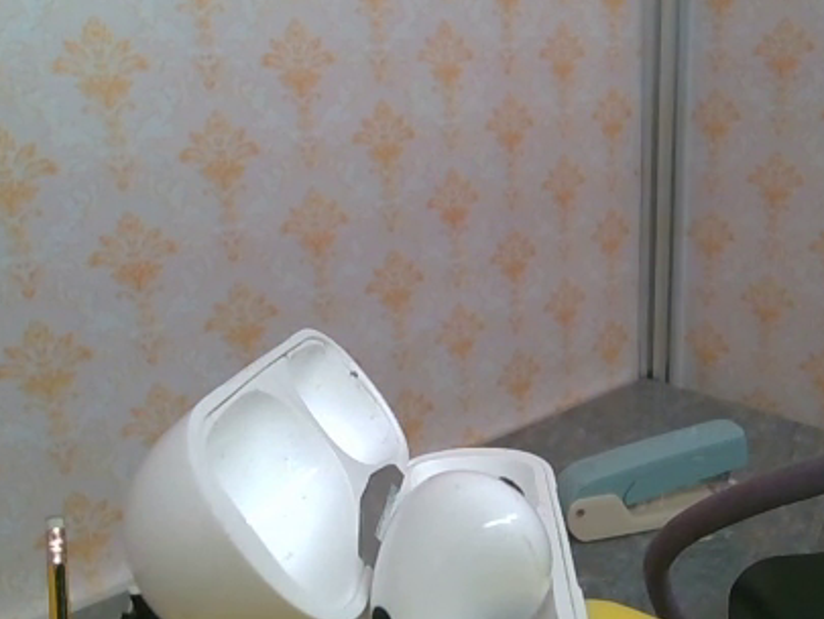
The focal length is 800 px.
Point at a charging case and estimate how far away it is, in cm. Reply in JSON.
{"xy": [208, 518], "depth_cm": 5.4}
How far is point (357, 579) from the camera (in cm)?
6.8
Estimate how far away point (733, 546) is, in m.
0.568
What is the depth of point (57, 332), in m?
0.530
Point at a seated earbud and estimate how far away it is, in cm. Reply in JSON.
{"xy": [464, 558], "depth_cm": 6.6}
